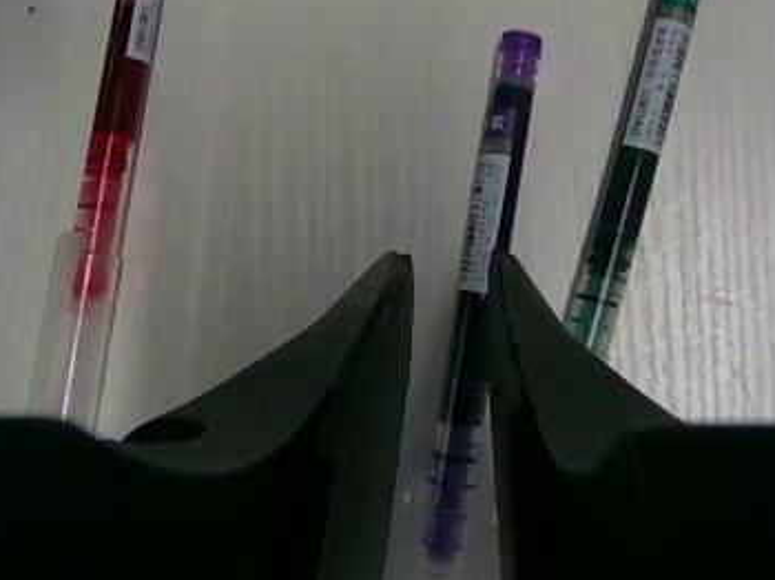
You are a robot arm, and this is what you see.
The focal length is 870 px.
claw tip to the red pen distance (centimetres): 10
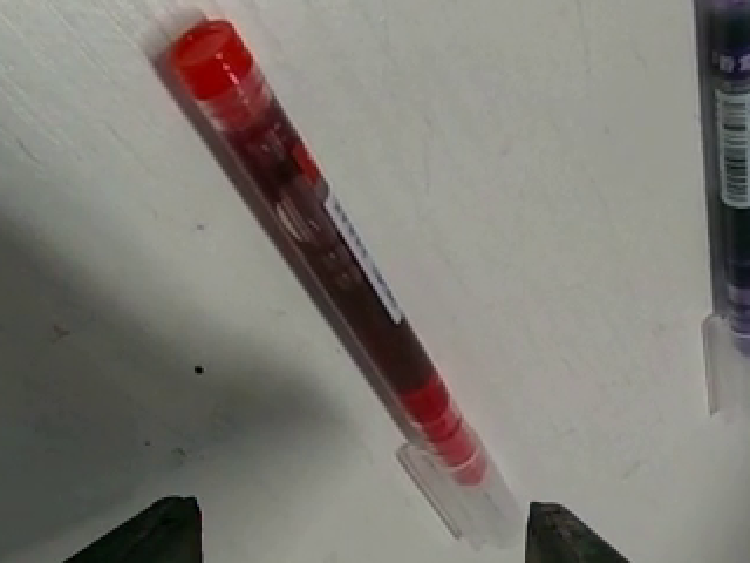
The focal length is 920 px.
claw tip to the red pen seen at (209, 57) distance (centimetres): 7
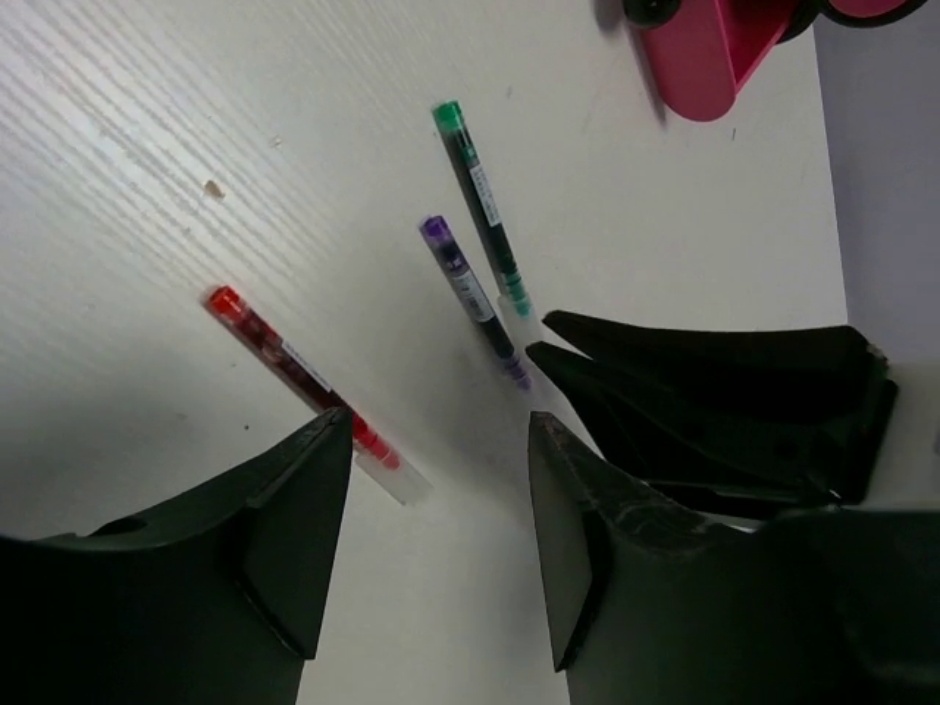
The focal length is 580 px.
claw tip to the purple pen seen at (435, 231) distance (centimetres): 13
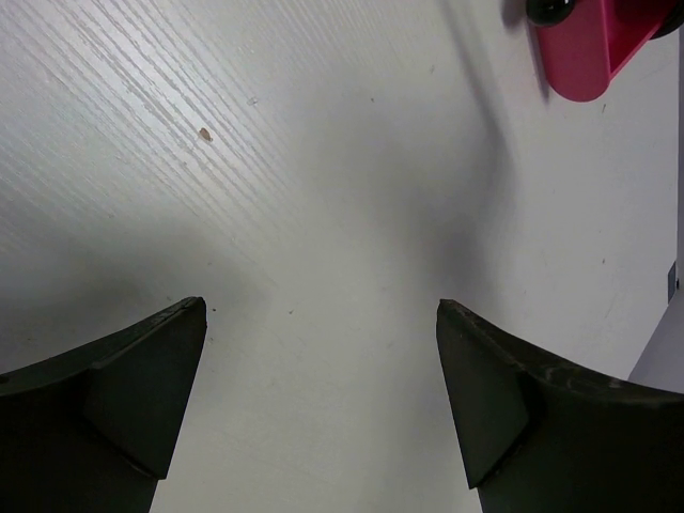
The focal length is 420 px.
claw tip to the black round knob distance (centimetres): 26
